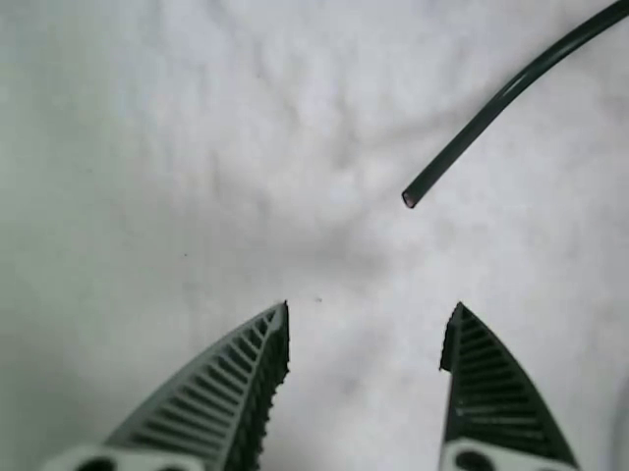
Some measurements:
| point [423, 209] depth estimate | 0.128 metres. |
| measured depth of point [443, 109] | 0.122 metres. |
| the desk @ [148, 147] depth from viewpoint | 0.131 metres. |
